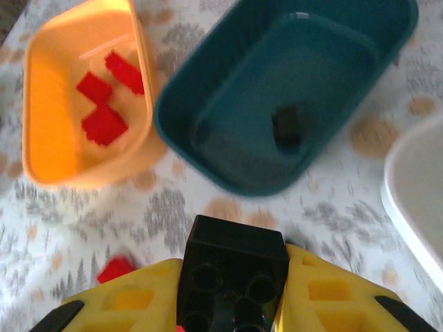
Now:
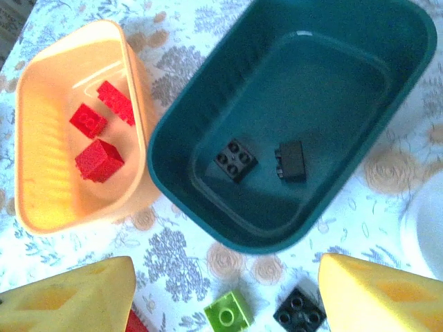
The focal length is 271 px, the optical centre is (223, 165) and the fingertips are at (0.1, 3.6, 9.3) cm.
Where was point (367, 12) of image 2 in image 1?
out of view
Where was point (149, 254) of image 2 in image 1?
[148, 210]
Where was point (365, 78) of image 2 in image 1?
[353, 54]
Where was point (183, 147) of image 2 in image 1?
[187, 111]
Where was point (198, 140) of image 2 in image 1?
[200, 107]
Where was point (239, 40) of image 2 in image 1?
[242, 17]
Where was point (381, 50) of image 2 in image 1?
[370, 28]
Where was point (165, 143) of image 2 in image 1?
[171, 103]
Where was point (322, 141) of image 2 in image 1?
[313, 109]
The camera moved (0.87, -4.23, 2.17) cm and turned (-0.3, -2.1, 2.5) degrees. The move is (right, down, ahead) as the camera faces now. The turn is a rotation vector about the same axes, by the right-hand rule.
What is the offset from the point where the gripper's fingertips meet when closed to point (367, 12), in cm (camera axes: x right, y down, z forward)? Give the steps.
Same point in image 1: out of view, so can't triangulate
Depth by eye ≈ 23.9 cm
Right of the camera ≈ 12.9 cm
Down from the camera ≈ -13.7 cm
Offset = (right, down, depth) − fingertips = (12.9, -13.7, 23.9) − (0.1, 3.6, 9.3) = (12.8, -17.3, 14.6) cm
Between the fingers? no
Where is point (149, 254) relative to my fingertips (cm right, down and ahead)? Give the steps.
Same point in image 1: (148, 210)
Lens distortion: small
Corrected for the turn = (148, 210) rotated by (0.3, 2.1, -2.5) degrees = (161, 211)
Disparity in y = 211 − 254 = -43 px
Pixels from centre = 211 − 165 = 46 px
Depth = (focal length × move down − pixels from centre × move ahead) / disparity = (271 × (-4.23) − 46 × 2.17) / (-43) = (-1146.33 − 99.82) / (-43) = -1246.15 / (-43) = 29.0 cm
Right of the camera = (x − centre x) × depth / focal length = (149 − 223) × 29.0 / 271 = -7.9 cm
Down from the camera = (y − centre y) × depth / focal length = (254 − 165) × 29.0 / 271 = 9.5 cm
Offset = (right, down, depth) − fingertips = (-7.9, 9.5, 29.0) − (0.1, 3.6, 9.3) = (-8.0, 5.9, 19.7) cm
Between the fingers? no
